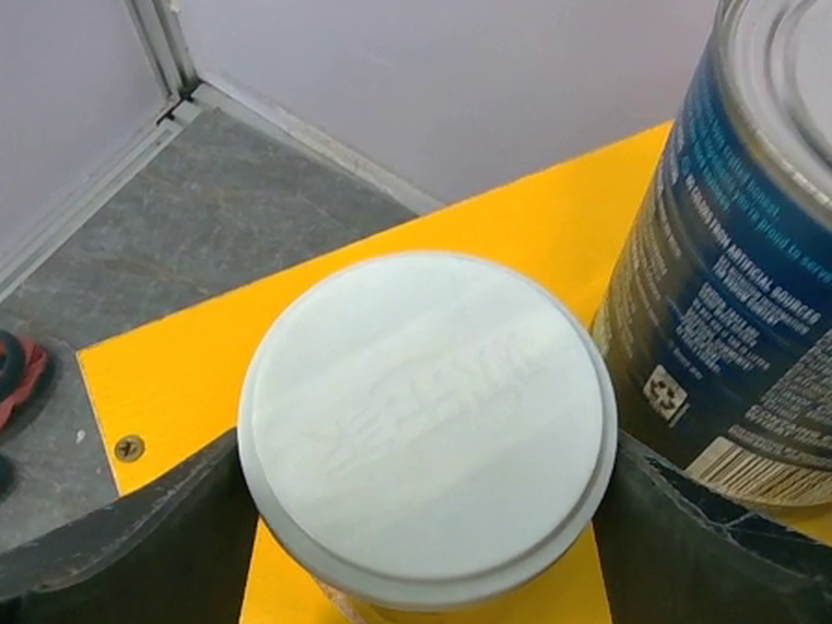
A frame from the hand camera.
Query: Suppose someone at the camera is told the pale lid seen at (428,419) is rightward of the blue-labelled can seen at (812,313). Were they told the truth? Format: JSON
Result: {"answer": "no"}
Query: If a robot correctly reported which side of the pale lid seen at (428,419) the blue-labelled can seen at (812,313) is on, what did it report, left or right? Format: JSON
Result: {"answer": "right"}
